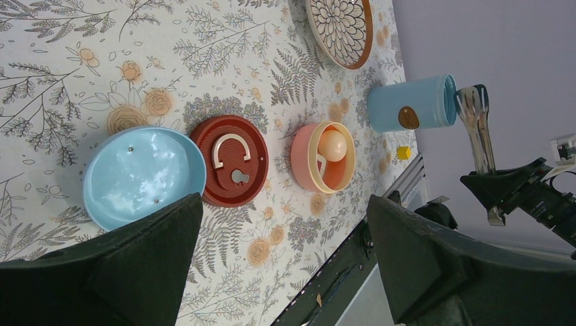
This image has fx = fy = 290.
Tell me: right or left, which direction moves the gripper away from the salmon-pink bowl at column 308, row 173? Left
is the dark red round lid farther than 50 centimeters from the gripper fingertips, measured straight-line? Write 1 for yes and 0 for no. 0
